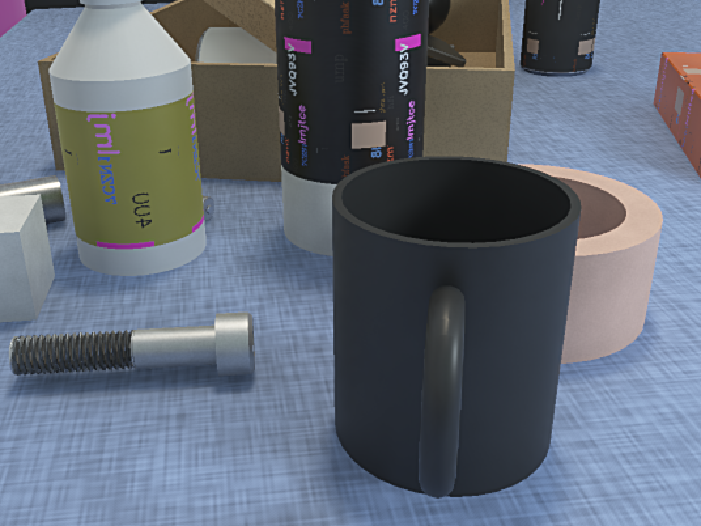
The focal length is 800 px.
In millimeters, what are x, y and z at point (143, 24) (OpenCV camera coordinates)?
(-96, -111, 364)

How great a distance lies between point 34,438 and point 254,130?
0.883ft

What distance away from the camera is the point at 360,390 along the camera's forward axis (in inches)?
10.15

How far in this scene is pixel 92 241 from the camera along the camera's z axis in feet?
1.29

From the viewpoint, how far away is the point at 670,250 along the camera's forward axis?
42.2 centimetres

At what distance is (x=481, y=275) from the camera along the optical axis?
0.735ft

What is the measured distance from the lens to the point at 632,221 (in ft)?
1.10

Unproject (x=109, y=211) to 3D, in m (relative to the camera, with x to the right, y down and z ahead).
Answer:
(-0.117, -0.025, 0.381)

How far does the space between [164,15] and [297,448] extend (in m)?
0.52

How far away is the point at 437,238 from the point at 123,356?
0.424 ft

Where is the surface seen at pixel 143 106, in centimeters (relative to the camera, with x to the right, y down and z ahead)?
(-9.6, -7.2, 36.2)

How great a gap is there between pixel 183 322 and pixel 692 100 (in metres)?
0.38

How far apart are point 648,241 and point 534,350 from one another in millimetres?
105

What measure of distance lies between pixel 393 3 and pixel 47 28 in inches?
32.40

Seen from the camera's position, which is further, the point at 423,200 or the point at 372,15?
the point at 372,15

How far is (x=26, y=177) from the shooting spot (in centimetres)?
52.5

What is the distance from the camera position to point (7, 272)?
1.131ft

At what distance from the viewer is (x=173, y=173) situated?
38.4cm

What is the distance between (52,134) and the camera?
52.5cm
